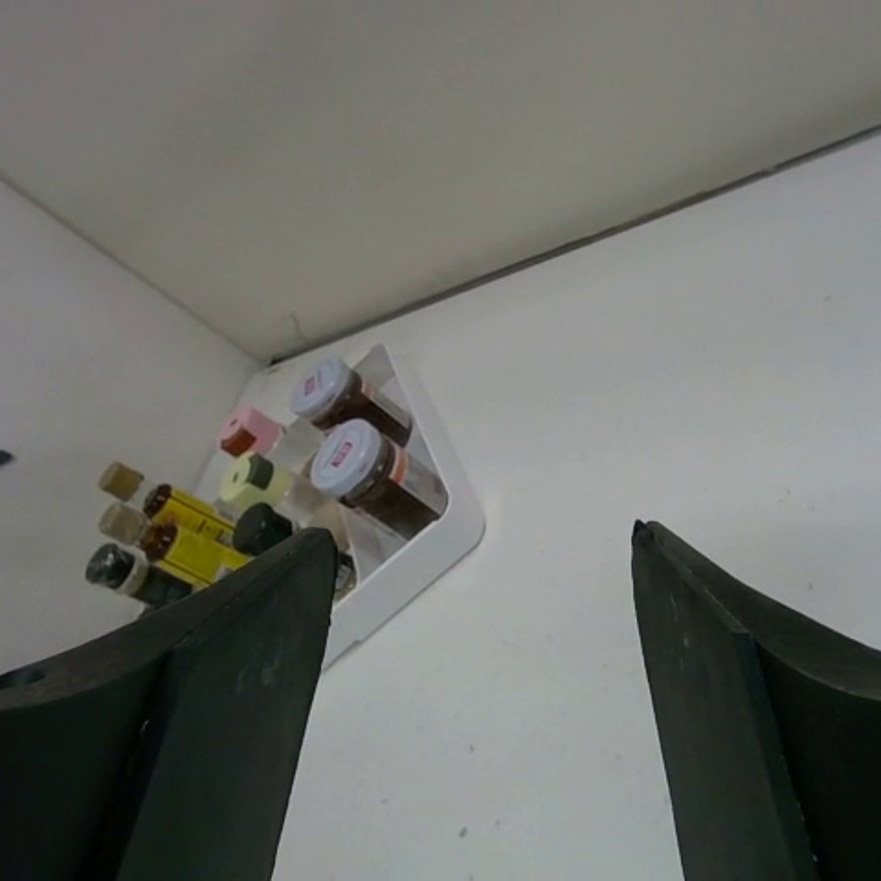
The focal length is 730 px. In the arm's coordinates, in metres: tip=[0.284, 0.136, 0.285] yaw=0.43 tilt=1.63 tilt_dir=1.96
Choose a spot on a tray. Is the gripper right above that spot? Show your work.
Tray: at (441, 536)
Where the gripper would land: (859, 842)
Gap right in the picture ≈ -0.207 m
Gap up in the picture ≈ 0.223 m
Picture right, in the arm's axes = (cos(yaw), sin(yaw)) = (cos(0.43), sin(0.43)) = (0.909, 0.417)
Picture up, in the arm's axes = (-sin(yaw), cos(yaw)) = (-0.417, 0.909)
Move = gap right * picture right + gap up * picture up = -0.207 * (0.909, 0.417) + 0.223 * (-0.417, 0.909) = (-0.281, 0.116) m
New position = tip + move = (0.284, 0.136) + (-0.281, 0.116) = (0.003, 0.252) m
Length of the move = sqrt((-0.281)^2 + 0.116^2) = 0.304 m
Lined up (within 0.02 m)? 0.304 >= 0.02, so no
